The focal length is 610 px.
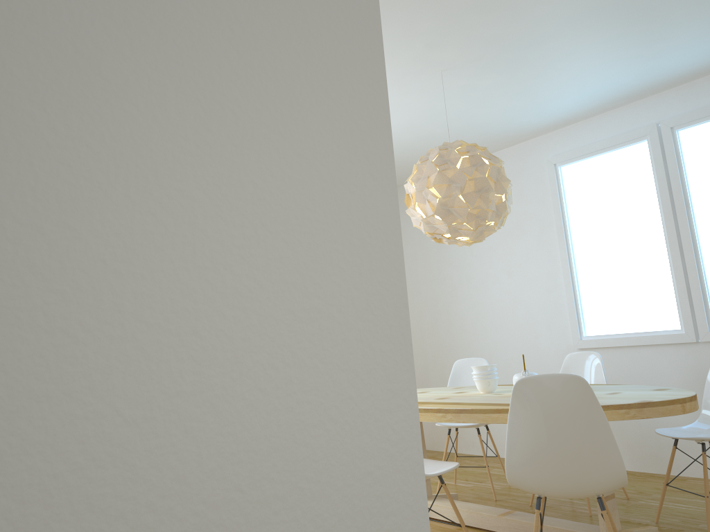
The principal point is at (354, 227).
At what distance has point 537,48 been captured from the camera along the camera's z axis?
3649 millimetres

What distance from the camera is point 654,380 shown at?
4.41 metres

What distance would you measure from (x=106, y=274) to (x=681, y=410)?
2870 millimetres

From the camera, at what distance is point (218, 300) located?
1.09 feet

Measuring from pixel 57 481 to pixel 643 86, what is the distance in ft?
15.7

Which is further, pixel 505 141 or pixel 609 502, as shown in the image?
pixel 505 141

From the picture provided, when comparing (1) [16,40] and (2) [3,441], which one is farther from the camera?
(1) [16,40]

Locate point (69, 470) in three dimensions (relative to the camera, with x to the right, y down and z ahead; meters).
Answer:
(-0.13, 0.11, 0.27)

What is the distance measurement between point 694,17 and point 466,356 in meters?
3.43

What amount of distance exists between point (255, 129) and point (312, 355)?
14 cm

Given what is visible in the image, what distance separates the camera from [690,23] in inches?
137

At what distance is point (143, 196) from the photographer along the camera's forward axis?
1.04 ft

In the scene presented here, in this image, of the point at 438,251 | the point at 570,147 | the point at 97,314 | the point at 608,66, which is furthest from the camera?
the point at 438,251

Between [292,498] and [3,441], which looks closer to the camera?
[3,441]

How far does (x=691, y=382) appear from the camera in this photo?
4219 millimetres

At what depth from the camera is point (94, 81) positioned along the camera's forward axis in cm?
31

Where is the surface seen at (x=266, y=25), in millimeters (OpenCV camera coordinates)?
(-56, -128, 391)

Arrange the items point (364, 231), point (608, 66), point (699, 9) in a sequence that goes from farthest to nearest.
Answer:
point (608, 66), point (699, 9), point (364, 231)

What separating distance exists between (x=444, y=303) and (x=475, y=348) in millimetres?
550

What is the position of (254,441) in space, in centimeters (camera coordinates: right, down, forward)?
(-5, 11, 33)

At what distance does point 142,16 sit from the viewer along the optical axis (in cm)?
34

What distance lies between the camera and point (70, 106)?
11.9 inches

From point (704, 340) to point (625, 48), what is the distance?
79.4 inches
